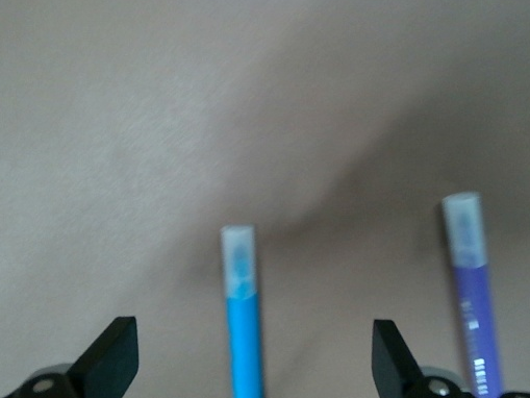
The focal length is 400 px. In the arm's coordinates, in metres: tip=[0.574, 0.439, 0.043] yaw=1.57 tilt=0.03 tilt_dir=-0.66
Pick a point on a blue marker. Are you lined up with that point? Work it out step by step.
Blue marker: pixel (237, 238)
Spot straight below the gripper: (266, 281)
Offset right in the image: about -0.013 m
Offset up in the image: about 0.026 m
Image right, in the arm's axes = (cos(yaw), sin(yaw)) = (cos(1.57), sin(1.57)) = (0.001, 1.000)
Image up, in the arm's axes = (-sin(yaw), cos(yaw)) = (-1.000, 0.001)
Move = offset right * image right + offset up * image up = -0.013 * (0.001, 1.000) + 0.026 * (-1.000, 0.001) = (-0.026, -0.013) m
Goal = tip + move = (0.574, 0.439) + (-0.026, -0.013) = (0.548, 0.426) m
Distance to move = sqrt((-0.026)^2 + (-0.013)^2) = 0.029 m
Lined up (within 0.02 m)? 0.029 >= 0.02, so no
